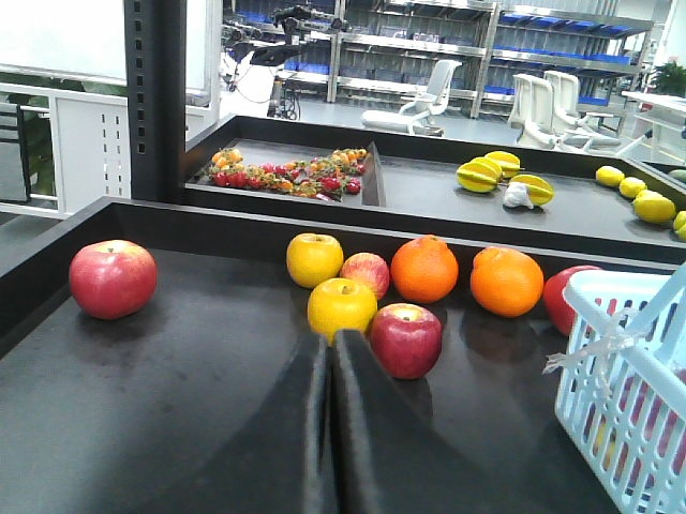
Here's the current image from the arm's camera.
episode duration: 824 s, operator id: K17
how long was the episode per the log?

The episode lasted 824 s.

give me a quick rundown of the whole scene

Dark, low-walled bins hold red, yellow and orange fruit, with a pale plastic basket on the right. Behind the front bin, other bins hold a cluster of small red and orange produce and some yellow fruit. White chairs and metal shelving are in the background.

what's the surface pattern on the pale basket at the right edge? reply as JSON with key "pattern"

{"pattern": "rows of small slotted holes"}

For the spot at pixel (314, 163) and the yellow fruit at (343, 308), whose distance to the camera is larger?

the spot at pixel (314, 163)

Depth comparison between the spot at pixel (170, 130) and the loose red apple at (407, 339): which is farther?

the spot at pixel (170, 130)

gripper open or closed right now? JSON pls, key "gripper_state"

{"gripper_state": "closed"}

